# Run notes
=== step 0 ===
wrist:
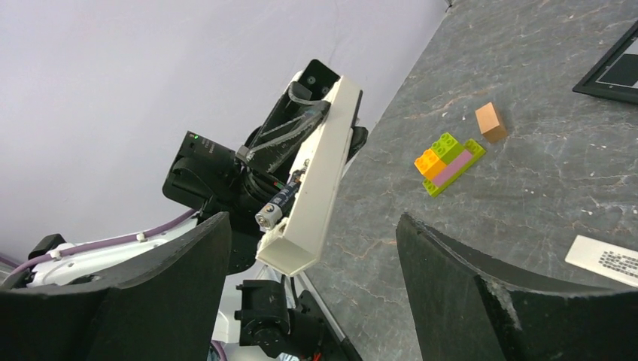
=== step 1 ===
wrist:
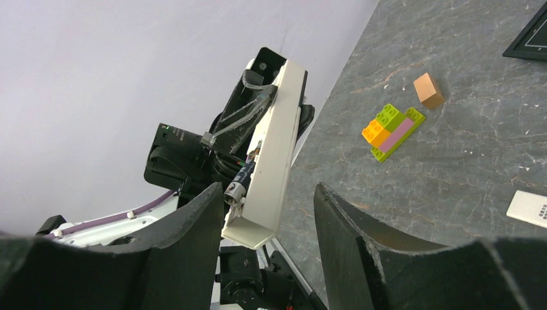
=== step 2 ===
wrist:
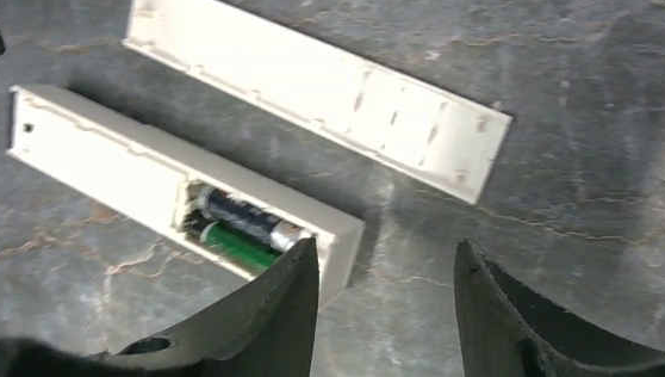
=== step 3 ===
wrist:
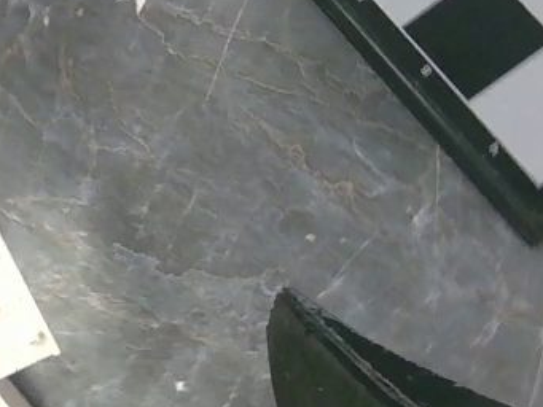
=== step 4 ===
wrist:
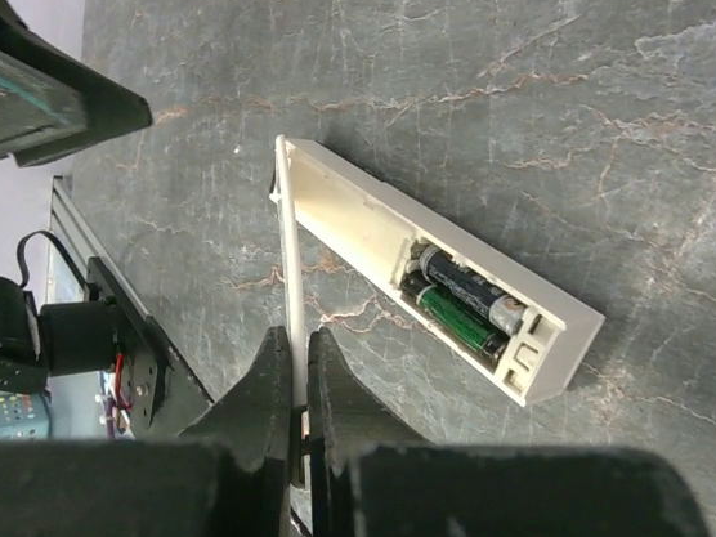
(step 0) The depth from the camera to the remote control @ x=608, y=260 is 27.7 cm.
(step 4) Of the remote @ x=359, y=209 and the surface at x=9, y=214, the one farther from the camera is the surface at x=9, y=214.
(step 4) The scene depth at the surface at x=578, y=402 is 17.4 cm.
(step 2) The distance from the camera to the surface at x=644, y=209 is 13.5 cm.
